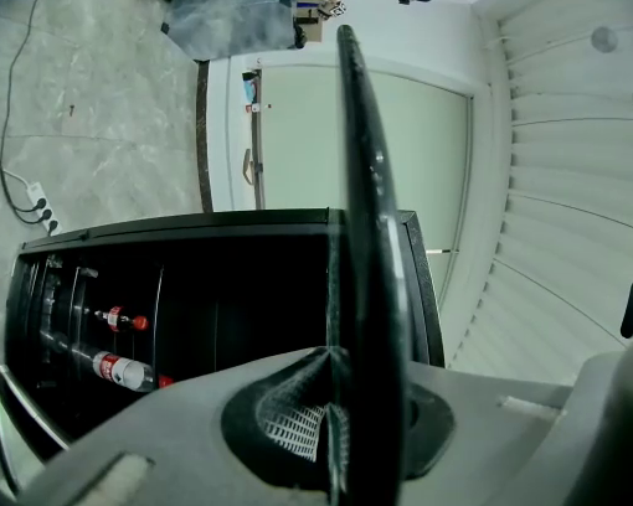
**Question:** What depth does the camera see the surface at (493, 241) at in m?
**Answer:** About 1.49 meters.

**Question:** How far into the scene is the surface at (443, 124), counting from the camera in m?
**Answer:** About 1.37 meters.

**Question:** i need the depth for the surface at (224, 139)
(Unit: m)
**Answer:** About 1.24 meters.

**Question:** Range to the surface at (286, 125) in m?
**Answer:** About 1.39 meters.

**Question:** Depth to the surface at (200, 132), please. (Unit: m)
**Answer:** About 1.19 meters.

**Question:** Measure the straight-line distance from the surface at (461, 165) to the surface at (286, 125). (Unit: m)
**Answer:** About 1.72 meters.

**Question:** How far from the camera would you say the surface at (461, 165) is in m?
**Answer:** About 1.50 meters.

**Question:** distance camera the surface at (221, 135)
(Unit: m)
**Answer:** About 1.23 meters.

